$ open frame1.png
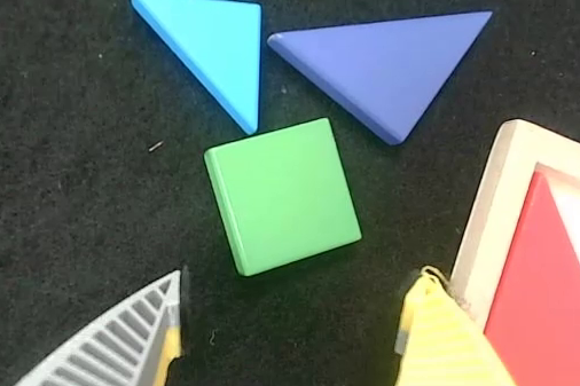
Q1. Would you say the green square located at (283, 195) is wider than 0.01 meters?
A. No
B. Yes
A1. B

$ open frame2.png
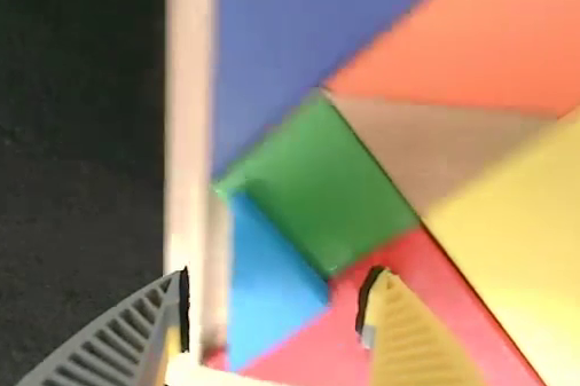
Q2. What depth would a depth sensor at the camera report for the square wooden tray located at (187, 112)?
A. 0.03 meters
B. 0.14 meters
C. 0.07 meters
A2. B

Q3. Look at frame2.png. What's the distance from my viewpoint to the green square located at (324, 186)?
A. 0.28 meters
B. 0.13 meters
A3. B

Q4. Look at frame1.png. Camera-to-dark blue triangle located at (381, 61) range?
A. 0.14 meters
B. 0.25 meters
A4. A

